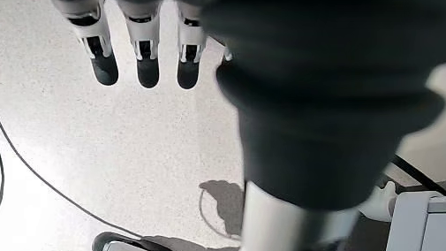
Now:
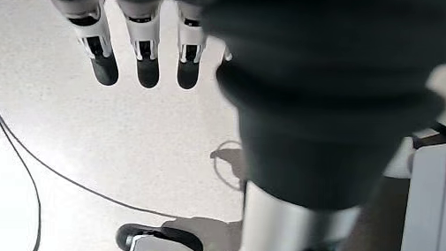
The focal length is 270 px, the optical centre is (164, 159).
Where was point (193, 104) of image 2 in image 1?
[189, 120]
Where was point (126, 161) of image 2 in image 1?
[116, 168]
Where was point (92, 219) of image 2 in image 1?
[72, 221]
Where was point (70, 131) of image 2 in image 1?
[65, 130]
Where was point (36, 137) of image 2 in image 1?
[31, 131]
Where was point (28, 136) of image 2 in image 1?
[23, 129]
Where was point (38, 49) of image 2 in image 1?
[48, 49]
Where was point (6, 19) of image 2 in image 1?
[23, 18]
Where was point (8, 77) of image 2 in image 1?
[14, 70]
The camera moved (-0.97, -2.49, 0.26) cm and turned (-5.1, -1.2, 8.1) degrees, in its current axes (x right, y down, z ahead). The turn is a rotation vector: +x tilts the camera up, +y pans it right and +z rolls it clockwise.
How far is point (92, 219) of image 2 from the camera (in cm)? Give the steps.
In image 1: (72, 221)
Lens distortion: small
Corrected for the turn = (72, 221) rotated by (5.1, 1.2, -8.1) degrees = (88, 207)
Disparity in y = 207 - 219 = -12 px
Pixels from centre = 207 - 159 = 48 px
Depth = (focal length * move down - pixels from centre * move ahead) / disparity = (270 * (-2.49) - 48 * 0.26) / (-12) = (-672.3 - 12.48) / (-12) = -684.78 / (-12) = 57.1 cm
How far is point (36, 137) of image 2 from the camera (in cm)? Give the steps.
In image 1: (31, 131)
Lens distortion: small
Corrected for the turn = (31, 131) rotated by (5.1, 1.2, -8.1) degrees = (32, 126)
Disparity in y = 126 - 137 = -11 px
Pixels from centre = 126 - 159 = -33 px
Depth = (focal length * move down - pixels from centre * move ahead) / disparity = (270 * (-2.49) - (-33) * 0.26) / (-11) = (-672.3 - (-8.58)) / (-11) = -663.72 / (-11) = 60.3 cm
